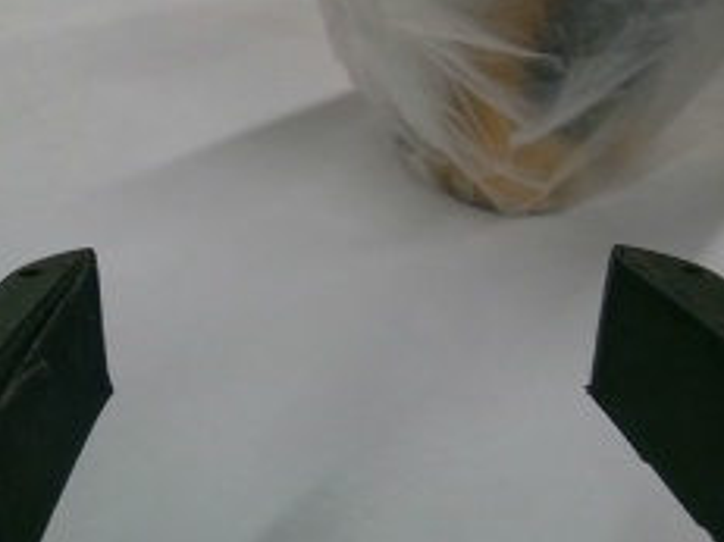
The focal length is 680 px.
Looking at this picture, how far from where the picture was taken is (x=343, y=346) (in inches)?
8.21

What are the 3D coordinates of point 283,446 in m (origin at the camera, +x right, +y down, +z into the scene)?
(-0.021, 0.046, 0.178)

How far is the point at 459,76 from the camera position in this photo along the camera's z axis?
231 millimetres

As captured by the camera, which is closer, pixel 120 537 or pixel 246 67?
pixel 120 537

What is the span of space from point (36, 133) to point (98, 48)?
9.1 cm

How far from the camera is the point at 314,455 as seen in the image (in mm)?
177

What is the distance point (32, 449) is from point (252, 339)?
5.29 inches

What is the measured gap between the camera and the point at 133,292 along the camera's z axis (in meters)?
0.210

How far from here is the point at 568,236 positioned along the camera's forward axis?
27.3 centimetres

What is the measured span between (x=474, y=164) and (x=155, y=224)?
11.9 cm

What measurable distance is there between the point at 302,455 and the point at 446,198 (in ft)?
0.458

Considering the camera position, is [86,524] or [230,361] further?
[230,361]

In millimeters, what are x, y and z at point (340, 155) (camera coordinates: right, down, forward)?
(-10, -50, 295)

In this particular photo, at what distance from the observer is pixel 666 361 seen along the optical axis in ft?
0.287

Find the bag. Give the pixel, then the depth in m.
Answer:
(559, 23), 0.218 m

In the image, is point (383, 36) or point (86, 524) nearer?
point (86, 524)

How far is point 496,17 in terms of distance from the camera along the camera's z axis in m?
0.218

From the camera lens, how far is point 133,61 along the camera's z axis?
0.335m
